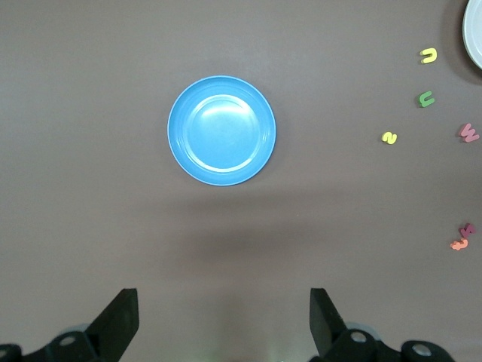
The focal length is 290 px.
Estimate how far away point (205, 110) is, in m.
0.54
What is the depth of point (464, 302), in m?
0.61
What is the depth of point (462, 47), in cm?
51.9
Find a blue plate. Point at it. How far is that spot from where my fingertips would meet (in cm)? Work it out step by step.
Where the fingertips would meet: at (225, 294), depth ~ 16.4 cm
Blue plate: at (221, 126), depth ~ 54.4 cm
Ahead = object depth - fingertip depth = 54.4 - 16.4 = 38.0 cm
Right of the fingertips ~ -3.0 cm
Down from the fingertips ~ -17.0 cm
Straight-line distance = sqrt(ahead**2 + right**2 + down**2) = sqrt(38.0**2 + (-3.0)**2 + (-17.0)**2) = 41.7 cm
